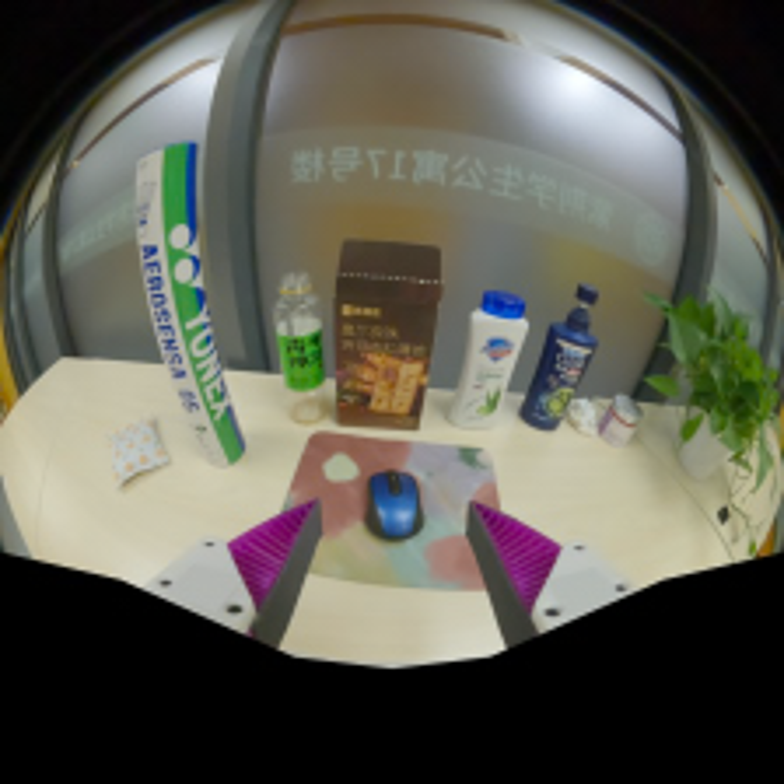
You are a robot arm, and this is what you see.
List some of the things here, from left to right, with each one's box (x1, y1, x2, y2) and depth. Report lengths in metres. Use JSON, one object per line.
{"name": "clear plastic bottle", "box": [273, 273, 326, 424], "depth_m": 0.348}
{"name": "floral mouse pad", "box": [284, 434, 500, 592], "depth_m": 0.376}
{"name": "brown cardboard box", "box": [336, 242, 441, 430], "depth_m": 0.322}
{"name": "blue computer mouse", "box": [368, 469, 424, 539], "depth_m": 0.310}
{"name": "white bottle blue cap", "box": [483, 290, 525, 318], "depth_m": 0.342}
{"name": "dark blue pump bottle", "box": [522, 284, 598, 430], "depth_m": 0.376}

